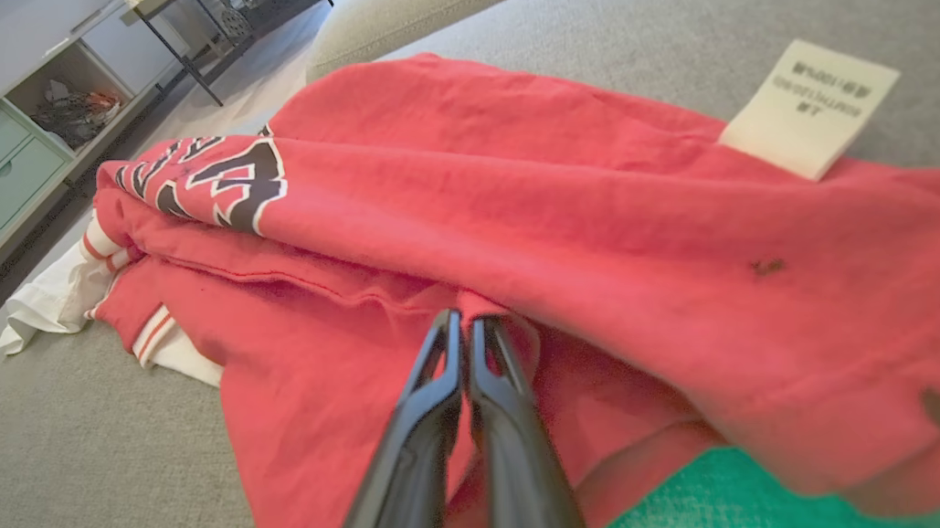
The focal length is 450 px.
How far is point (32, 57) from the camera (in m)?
2.049
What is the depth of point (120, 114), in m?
2.166
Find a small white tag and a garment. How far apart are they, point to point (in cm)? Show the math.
Small white tag: at (809, 110), depth ≈ 11.0 cm
Garment: at (765, 311), depth ≈ 9.0 cm
Gap in the image plane ≈ 5.5 cm
Depth gap = 11.0 - 9.0 = 2.0 cm
Straight-line distance = √(gap in the image plane² + depth gap²) = √(5.5² + 2.0²) = 5.9 cm
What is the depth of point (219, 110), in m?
1.968
